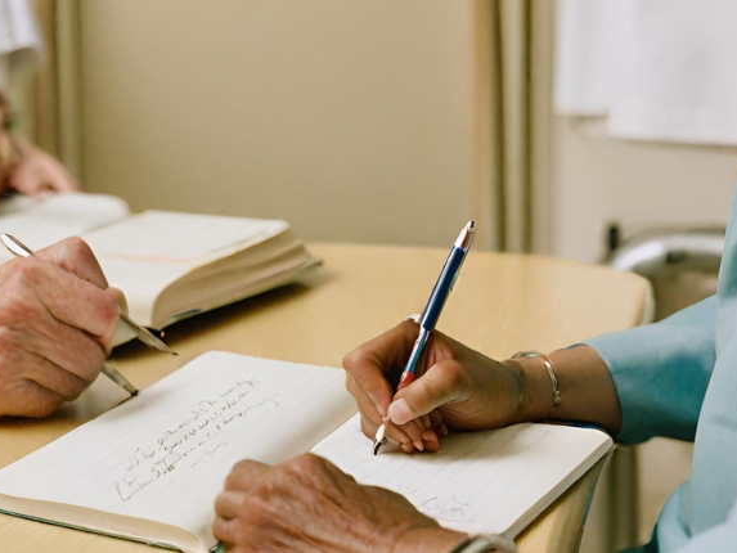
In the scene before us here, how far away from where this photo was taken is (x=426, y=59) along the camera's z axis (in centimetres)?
164

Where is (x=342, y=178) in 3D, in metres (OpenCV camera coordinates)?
(-0.05, -0.18, 1.79)

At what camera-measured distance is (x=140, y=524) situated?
18.3 inches

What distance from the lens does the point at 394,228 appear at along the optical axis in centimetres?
178

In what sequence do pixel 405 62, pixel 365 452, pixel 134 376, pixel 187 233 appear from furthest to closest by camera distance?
pixel 405 62
pixel 187 233
pixel 134 376
pixel 365 452

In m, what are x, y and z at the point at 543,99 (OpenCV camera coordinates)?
(0.28, -0.28, 1.54)

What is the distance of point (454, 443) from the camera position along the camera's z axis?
0.55m

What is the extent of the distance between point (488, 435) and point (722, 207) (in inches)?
40.2

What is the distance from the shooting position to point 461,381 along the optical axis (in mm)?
549

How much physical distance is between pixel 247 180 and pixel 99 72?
38cm

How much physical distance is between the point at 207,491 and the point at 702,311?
1.32ft

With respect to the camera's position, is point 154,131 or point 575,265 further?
point 154,131

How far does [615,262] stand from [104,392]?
1.02 metres

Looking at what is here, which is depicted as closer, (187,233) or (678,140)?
(187,233)

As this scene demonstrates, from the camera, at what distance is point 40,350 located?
23.9 inches

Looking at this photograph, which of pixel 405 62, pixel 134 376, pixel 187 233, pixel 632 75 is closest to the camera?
pixel 134 376

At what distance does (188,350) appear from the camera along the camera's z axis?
757 millimetres

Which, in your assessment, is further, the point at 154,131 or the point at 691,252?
the point at 154,131

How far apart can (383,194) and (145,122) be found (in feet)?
1.70

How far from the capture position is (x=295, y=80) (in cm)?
176

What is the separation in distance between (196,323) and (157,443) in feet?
0.91

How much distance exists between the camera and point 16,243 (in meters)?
0.67

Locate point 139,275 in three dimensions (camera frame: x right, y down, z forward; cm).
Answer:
(-19, 0, 80)
